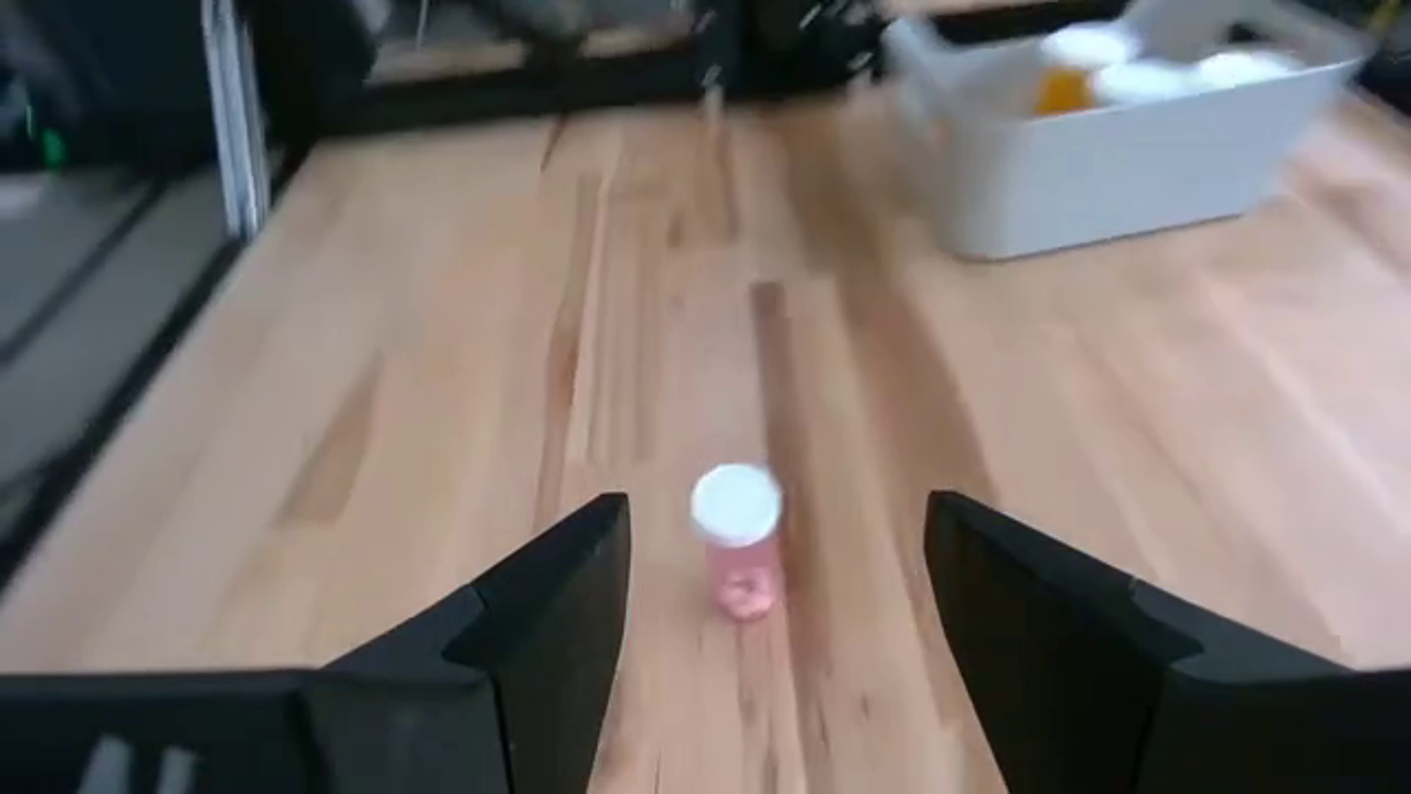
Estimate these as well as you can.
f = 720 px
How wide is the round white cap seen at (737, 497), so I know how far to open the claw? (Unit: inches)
1.1 in
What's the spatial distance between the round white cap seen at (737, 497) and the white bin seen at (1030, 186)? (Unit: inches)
8.9 in
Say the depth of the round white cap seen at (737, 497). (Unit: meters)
0.215 m
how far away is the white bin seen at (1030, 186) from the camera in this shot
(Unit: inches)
13.2 in
